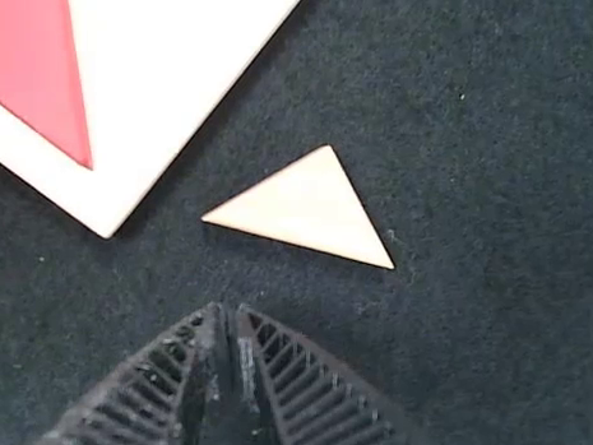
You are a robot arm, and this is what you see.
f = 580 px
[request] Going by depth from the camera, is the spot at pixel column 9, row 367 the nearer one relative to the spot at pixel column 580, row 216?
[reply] yes
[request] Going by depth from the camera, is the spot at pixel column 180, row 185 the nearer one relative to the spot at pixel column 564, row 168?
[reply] yes
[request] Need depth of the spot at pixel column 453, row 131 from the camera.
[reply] The spot at pixel column 453, row 131 appears at a camera distance of 0.157 m.
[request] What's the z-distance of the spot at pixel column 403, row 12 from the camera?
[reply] In this image, the depth of the spot at pixel column 403, row 12 is roughly 0.152 m.
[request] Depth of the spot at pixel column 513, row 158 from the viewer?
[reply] In camera coordinates, the spot at pixel column 513, row 158 has a depth of 0.162 m.
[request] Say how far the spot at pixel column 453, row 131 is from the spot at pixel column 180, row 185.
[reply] As the crow flies, the spot at pixel column 453, row 131 to the spot at pixel column 180, row 185 is 0.073 m.
